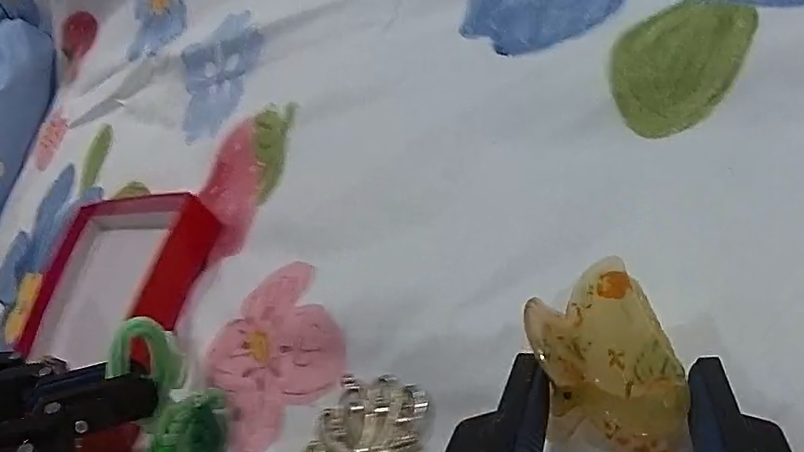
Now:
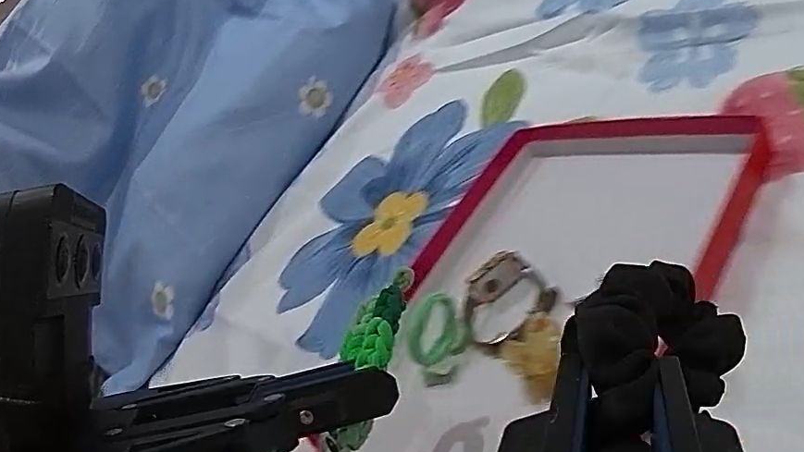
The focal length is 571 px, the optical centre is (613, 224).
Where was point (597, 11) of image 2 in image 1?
[157, 50]
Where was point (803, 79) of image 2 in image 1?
[262, 126]
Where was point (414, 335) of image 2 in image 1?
hidden
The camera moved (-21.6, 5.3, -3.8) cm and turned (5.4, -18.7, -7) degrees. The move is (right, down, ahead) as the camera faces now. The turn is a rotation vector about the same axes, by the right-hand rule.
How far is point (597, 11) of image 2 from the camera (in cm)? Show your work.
Same point in image 1: (157, 50)
Lens distortion: too large to triangulate
Estimated depth: about 50.7 cm
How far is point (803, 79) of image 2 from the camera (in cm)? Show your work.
Same point in image 1: (262, 126)
Lens distortion: too large to triangulate
Estimated depth: about 36.0 cm
